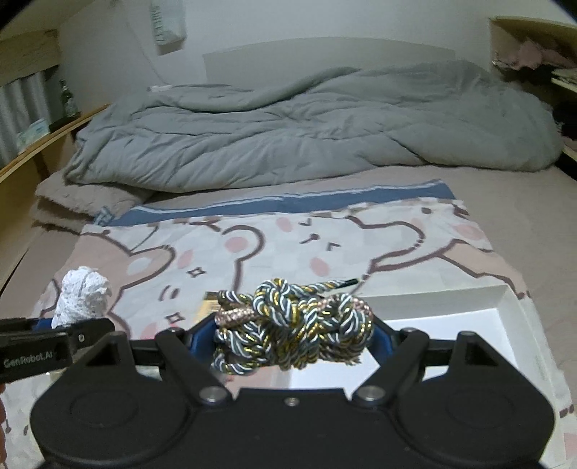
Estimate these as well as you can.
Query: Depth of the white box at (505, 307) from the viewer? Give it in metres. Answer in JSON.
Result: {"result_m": 0.29}
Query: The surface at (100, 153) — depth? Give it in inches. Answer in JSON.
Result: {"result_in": 24}
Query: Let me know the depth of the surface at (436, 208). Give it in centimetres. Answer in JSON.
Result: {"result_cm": 50}
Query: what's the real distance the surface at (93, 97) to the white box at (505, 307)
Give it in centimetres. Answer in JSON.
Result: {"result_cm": 175}
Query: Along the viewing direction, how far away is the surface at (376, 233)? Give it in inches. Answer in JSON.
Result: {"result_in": 19}
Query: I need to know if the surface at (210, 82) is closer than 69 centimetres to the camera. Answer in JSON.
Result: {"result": false}
